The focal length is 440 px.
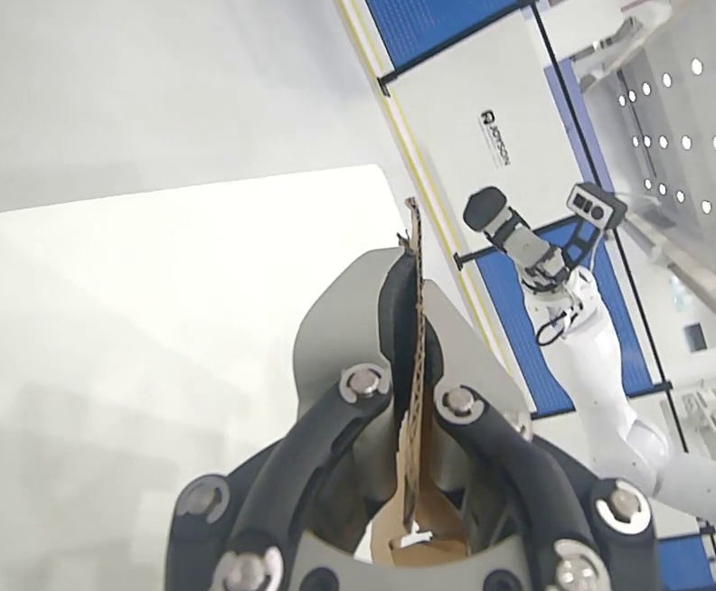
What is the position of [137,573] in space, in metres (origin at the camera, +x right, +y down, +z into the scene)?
(-0.123, 0.155, 0.253)

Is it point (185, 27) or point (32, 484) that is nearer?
point (32, 484)

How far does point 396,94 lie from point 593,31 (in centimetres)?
304.1

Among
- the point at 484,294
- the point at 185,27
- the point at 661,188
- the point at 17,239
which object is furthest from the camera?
the point at 661,188

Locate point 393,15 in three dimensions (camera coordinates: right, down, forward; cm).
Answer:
(23.6, -191.9, 288.2)

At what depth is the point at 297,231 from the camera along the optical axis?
50.2 cm

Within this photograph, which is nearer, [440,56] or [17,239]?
[17,239]

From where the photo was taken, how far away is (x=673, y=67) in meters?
5.194

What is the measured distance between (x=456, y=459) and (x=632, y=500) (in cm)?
3.2

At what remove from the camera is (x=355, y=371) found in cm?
9.3

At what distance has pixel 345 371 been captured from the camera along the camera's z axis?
0.324ft

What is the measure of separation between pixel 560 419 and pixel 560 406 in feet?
0.429

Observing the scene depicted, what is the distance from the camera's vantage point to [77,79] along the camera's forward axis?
105.7 cm

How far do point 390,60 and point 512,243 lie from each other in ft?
9.637

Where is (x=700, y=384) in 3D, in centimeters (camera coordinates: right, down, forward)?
(428.2, 113.4, 487.6)

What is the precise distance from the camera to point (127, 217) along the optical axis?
12.59 inches

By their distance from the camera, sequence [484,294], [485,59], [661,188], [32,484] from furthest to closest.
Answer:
1. [661,188]
2. [484,294]
3. [485,59]
4. [32,484]

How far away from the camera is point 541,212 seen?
2.853m

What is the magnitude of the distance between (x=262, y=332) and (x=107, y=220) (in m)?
0.153

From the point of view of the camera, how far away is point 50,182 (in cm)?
93.8

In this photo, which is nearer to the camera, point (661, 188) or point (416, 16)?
point (416, 16)

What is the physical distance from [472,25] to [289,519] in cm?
327.6

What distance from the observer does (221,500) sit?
7.7 centimetres
